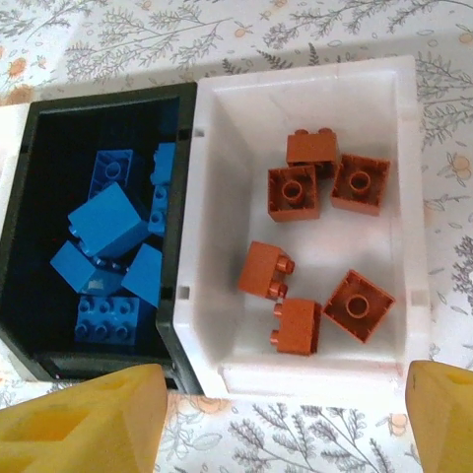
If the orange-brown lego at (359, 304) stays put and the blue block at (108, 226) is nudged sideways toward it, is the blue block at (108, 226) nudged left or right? Right
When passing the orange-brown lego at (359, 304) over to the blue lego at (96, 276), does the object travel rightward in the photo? No
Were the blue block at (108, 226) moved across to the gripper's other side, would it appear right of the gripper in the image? Yes
